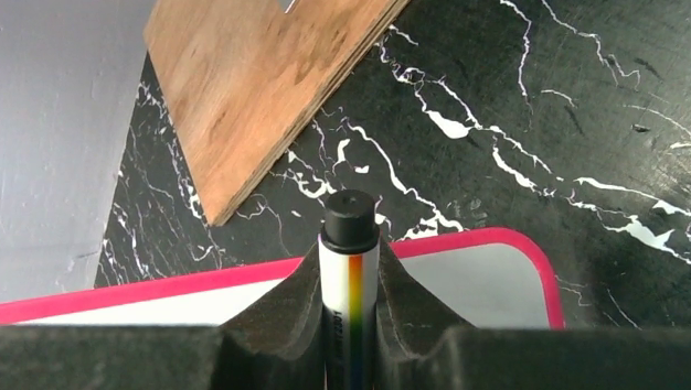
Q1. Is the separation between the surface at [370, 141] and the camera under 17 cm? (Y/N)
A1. N

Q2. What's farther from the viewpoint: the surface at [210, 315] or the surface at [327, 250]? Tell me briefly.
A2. The surface at [210, 315] sits farther back.

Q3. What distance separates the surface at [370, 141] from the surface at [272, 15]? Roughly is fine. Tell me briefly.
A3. Just about 12 cm.

